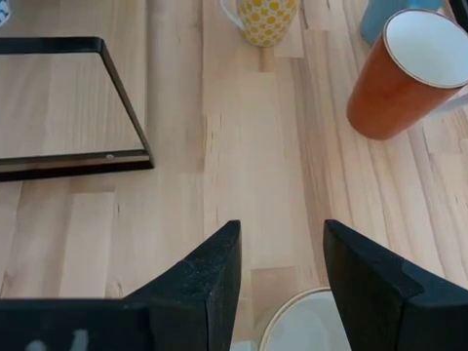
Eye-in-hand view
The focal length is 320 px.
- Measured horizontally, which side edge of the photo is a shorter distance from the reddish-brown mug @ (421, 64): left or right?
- Right.
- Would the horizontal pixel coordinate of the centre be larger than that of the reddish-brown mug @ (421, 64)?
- No.
